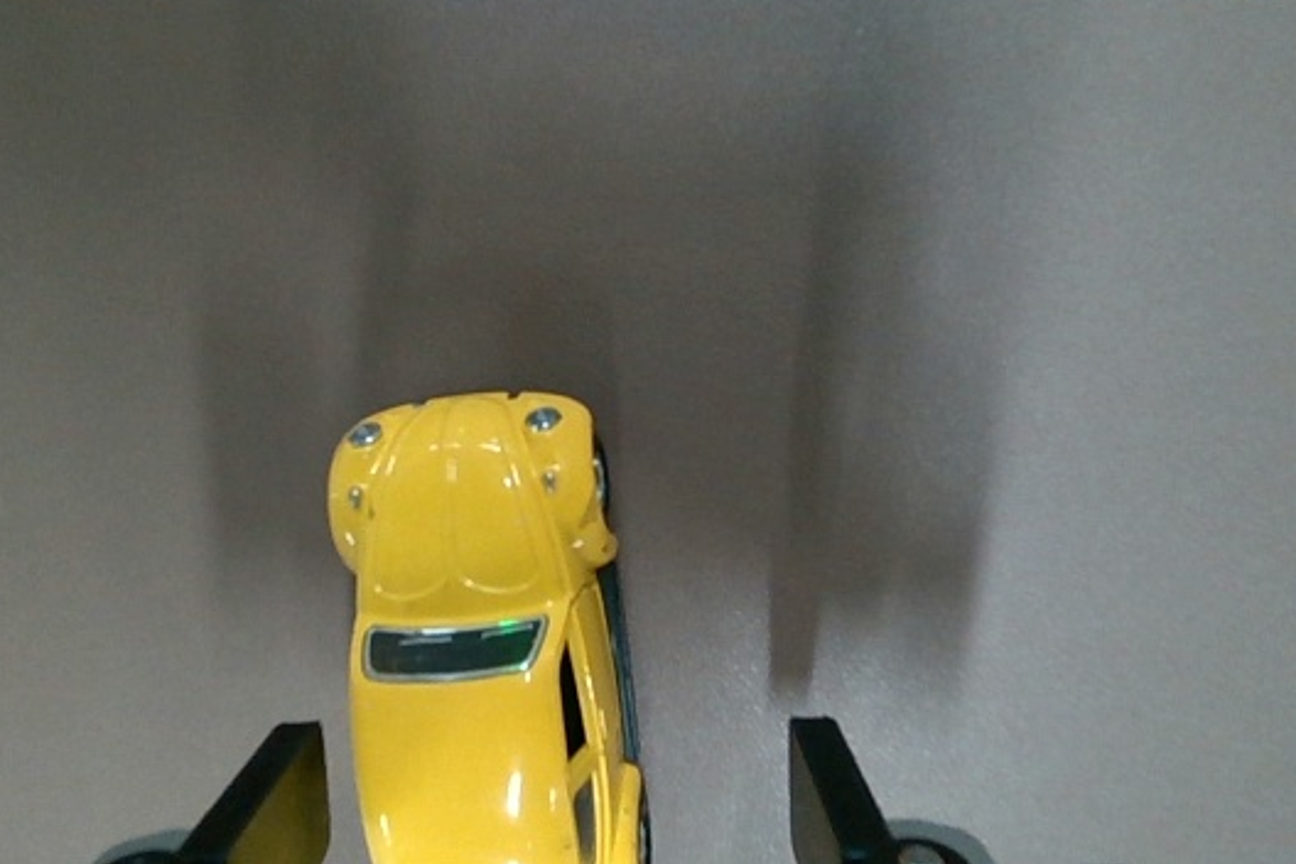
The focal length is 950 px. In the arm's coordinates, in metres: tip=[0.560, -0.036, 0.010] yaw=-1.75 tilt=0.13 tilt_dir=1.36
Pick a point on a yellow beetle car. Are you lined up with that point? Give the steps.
Yellow beetle car: at (504, 801)
Spot straight below the gripper: (559, 744)
Offset right in the picture ≈ -0.003 m
Offset up in the picture ≈ 0.004 m
Picture right, in the arm's axes = (cos(yaw), sin(yaw)) = (cos(-1.75), sin(-1.75)) = (-0.178, -0.984)
Picture up, in the arm's axes = (-sin(yaw), cos(yaw)) = (0.984, -0.178)
Move = offset right × picture right + offset up × picture up = -0.003 × (-0.178, -0.984) + 0.004 × (0.984, -0.178) = (0.004, 0.002) m
Goal = tip + move = (0.560, -0.036) + (0.004, 0.002) = (0.564, -0.034) m
Distance to move = √(0.004² + 0.002²) = 0.004 m
Lined up (within 0.02 m)? 0.004 < 0.02, so yes
